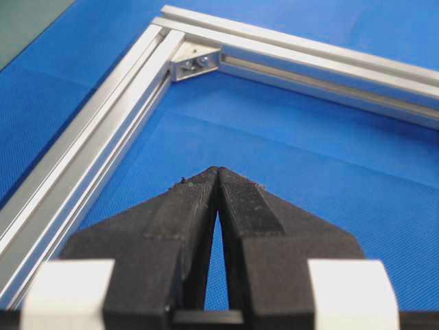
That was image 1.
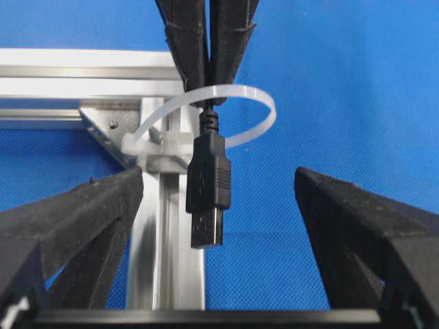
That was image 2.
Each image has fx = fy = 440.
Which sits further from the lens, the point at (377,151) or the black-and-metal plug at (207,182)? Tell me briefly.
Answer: I think the point at (377,151).
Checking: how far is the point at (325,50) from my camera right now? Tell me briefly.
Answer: Estimated at 269 millimetres.
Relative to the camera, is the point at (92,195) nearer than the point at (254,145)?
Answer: yes
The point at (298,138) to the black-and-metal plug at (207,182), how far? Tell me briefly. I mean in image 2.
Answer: Best guess: 103 millimetres.
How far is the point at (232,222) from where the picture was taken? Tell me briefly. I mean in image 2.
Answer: It's about 210 millimetres away.
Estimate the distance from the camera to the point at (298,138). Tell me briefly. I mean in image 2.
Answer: Roughly 236 millimetres.
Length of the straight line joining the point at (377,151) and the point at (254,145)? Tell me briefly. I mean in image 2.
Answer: That's roughly 67 millimetres.
